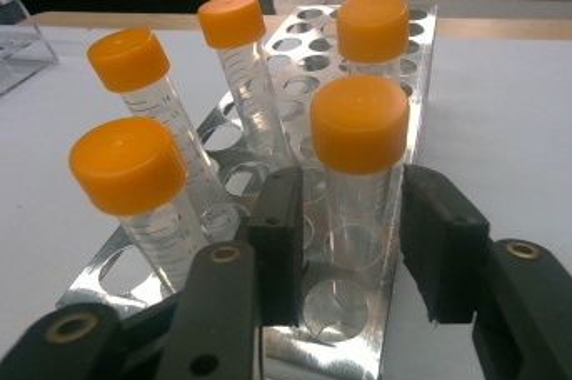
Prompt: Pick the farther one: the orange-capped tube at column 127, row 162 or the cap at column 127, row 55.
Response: The cap.

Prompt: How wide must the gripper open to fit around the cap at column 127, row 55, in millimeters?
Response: 19 millimeters.

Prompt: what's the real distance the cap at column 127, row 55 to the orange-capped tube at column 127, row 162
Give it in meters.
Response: 0.051 meters.

